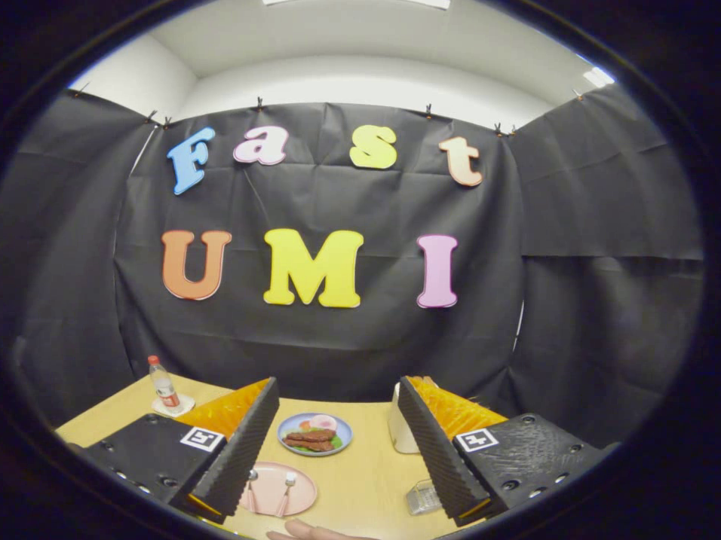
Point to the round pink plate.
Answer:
(303, 492)

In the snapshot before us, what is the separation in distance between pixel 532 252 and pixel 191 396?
1.468 metres

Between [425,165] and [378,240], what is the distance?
1.432 feet

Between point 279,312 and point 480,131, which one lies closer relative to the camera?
point 279,312

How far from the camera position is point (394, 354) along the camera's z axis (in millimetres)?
875

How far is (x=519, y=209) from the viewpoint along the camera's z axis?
0.905 metres

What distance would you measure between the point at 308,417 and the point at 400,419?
281mm

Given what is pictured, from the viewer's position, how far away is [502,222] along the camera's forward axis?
91.5cm

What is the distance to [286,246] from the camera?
0.844 m

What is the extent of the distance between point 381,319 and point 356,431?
0.467 metres

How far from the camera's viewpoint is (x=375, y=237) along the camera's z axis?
2.914ft

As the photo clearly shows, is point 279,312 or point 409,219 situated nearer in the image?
point 279,312

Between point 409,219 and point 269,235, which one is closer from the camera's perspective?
point 269,235

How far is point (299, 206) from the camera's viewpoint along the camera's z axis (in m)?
0.843

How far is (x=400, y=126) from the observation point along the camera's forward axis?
0.890 metres

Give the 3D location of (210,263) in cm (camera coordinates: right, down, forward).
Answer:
(-56.6, -3.3, 79.4)

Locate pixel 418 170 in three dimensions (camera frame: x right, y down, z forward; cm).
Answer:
(24.2, -47.1, 90.8)

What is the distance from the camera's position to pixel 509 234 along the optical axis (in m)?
0.909
